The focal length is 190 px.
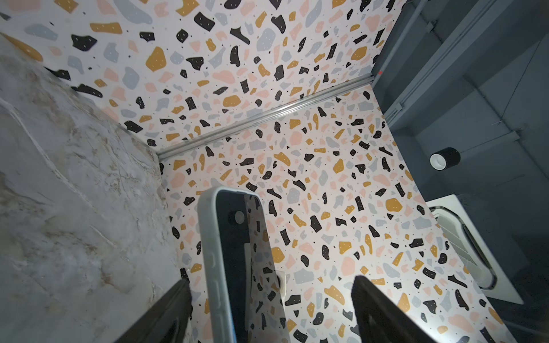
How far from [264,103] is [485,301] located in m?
1.03

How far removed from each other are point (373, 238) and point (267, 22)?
2.453ft

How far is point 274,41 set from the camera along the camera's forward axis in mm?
541

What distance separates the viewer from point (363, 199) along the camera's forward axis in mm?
766

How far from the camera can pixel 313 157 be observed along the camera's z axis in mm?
798

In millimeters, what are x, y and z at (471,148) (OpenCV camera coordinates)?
(2414, -337, 2312)

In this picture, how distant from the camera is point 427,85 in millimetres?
2144

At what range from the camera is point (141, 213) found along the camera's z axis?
519 millimetres

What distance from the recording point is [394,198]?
77.2 centimetres

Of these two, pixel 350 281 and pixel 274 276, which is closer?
pixel 274 276

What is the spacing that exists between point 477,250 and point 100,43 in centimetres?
292.8

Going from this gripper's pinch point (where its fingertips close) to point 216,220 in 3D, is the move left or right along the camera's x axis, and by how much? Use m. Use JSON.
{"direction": "left", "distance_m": 0.025}

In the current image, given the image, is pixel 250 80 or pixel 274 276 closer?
pixel 274 276

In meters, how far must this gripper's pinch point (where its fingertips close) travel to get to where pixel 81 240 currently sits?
0.41

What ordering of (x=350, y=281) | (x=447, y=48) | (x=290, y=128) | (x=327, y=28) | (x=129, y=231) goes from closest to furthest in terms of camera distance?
(x=129, y=231)
(x=327, y=28)
(x=350, y=281)
(x=290, y=128)
(x=447, y=48)

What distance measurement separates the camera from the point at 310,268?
0.69 meters

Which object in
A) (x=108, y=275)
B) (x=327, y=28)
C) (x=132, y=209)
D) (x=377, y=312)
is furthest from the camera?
(x=327, y=28)

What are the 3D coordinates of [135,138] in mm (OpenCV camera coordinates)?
(-454, -124, 641)

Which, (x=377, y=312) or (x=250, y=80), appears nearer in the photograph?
(x=377, y=312)

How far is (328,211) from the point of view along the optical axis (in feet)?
2.46

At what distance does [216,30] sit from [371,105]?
67.9 centimetres

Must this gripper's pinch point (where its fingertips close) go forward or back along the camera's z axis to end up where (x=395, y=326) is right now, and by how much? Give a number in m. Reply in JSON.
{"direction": "back", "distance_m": 0.033}

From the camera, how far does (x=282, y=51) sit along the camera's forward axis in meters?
0.58

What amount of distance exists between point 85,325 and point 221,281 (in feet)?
1.24

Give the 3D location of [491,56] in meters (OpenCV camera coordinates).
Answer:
(2.150, -1.119, 1.885)

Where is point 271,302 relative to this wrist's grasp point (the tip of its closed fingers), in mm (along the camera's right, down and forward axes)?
(0, 30, 38)

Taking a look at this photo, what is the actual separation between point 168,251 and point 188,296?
1.951ft
